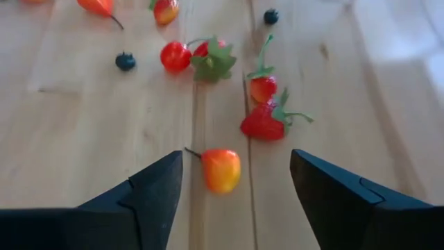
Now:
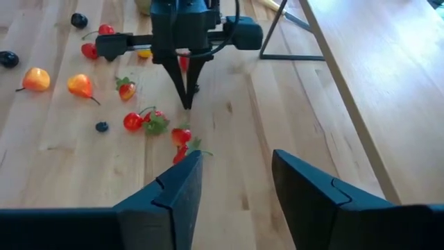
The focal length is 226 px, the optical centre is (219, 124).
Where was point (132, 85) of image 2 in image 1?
[175, 1]
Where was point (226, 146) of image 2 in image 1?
[323, 110]
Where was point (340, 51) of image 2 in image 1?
out of view
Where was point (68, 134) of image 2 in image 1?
[73, 69]
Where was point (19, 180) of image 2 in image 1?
out of view
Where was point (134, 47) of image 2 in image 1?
moved
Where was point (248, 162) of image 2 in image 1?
[361, 139]
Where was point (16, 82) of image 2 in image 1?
out of view
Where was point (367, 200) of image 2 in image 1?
on the gripper
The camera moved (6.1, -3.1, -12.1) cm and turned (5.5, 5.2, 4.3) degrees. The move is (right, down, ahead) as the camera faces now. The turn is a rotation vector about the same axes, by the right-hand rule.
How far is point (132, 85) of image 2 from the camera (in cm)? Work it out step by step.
In image 1: (175, 1)
Lens distortion: small
With the camera's turn undone = (175, 1) rotated by (-5.5, -5.2, -4.3) degrees = (148, 30)
Disparity in y = 30 − 85 = -55 px
Pixels from centre = 30 − 124 = -94 px
Depth = (focal length × move down − pixels from centre × move ahead) ÷ disparity = (226 × (-3.1) − (-94) × (-12.1)) ÷ (-55) = (-700.6 − 1137.4) ÷ (-55) = -1838 ÷ (-55) = 33.4 cm
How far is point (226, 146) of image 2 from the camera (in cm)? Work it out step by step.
In image 1: (323, 110)
Lens distortion: small
With the camera's turn undone = (323, 110) rotated by (-5.5, -5.2, -4.3) degrees = (298, 125)
Disparity in x = 298 − 226 = 72 px
Pixels from centre = 298 − 219 = 79 px
Depth = (focal length × move right − pixels from centre × move ahead) ÷ disparity = (226 × 6.1 − 79 × (-12.1)) ÷ 72 = (1378.6 − (-955.9)) ÷ 72 = 2334.5 ÷ 72 = 32.4 cm
